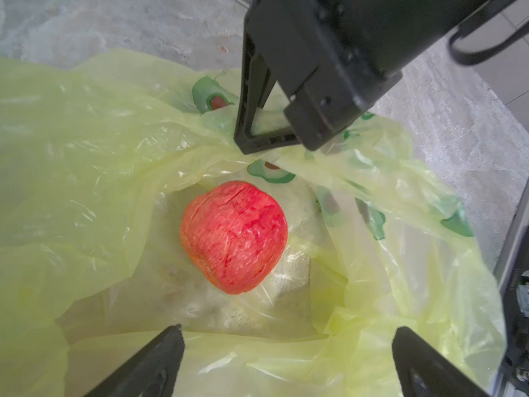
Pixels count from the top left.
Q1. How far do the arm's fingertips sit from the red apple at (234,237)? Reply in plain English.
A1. 60 mm, roughly.

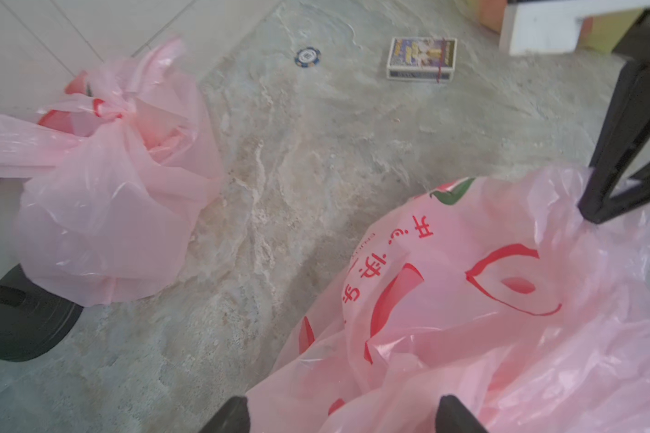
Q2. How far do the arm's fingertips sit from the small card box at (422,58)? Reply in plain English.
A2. 434 mm, roughly.

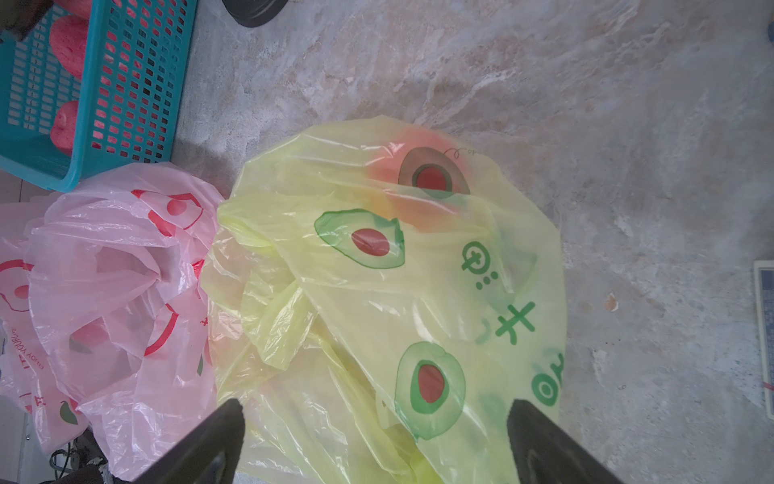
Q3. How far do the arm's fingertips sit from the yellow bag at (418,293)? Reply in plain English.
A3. 55 mm, roughly.

